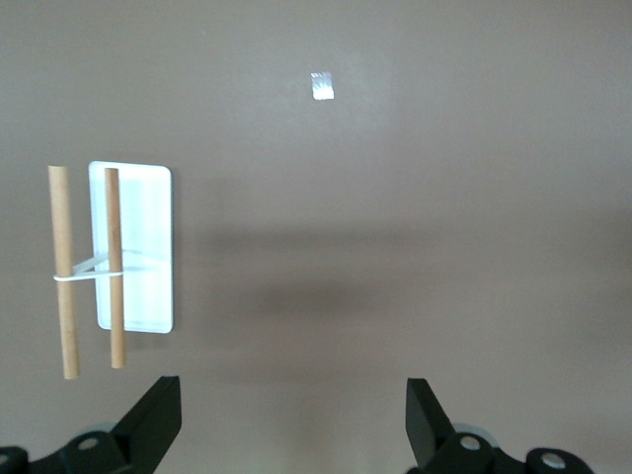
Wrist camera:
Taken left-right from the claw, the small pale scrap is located 1.3 centimetres right.
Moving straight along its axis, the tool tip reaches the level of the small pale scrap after 34.9 centimetres.
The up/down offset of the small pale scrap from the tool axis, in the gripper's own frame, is 24.1 centimetres up.
